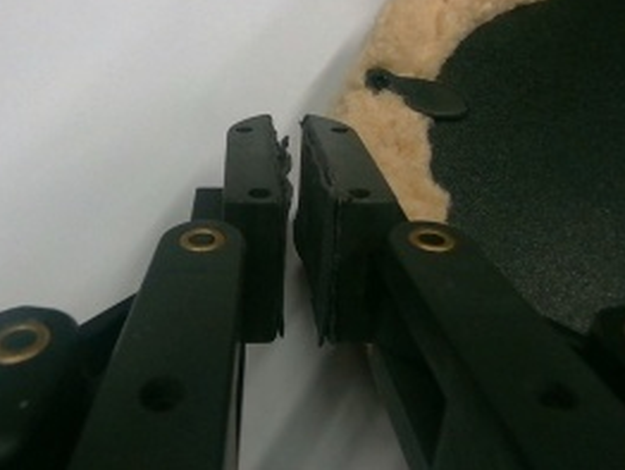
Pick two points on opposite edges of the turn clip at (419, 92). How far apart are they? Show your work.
Physical size ≈ 2.5 cm
Edge pixels: (372, 69), (467, 115)
Size in pixels = sqrt((467 - 372)^2 + (115 - 69)^2) = 106 px
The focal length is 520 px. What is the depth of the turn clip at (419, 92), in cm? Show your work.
Depth = focal length * physical size / size in pixels = 520 * 2.5 / 106 = 12.3 cm
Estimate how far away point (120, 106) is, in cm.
13.7
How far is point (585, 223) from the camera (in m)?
0.109
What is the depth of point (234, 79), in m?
0.141
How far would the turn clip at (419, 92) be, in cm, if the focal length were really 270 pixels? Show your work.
Depth = focal length * physical size / size in pixels = 270 * 2.5 / 106 = 6.4 cm
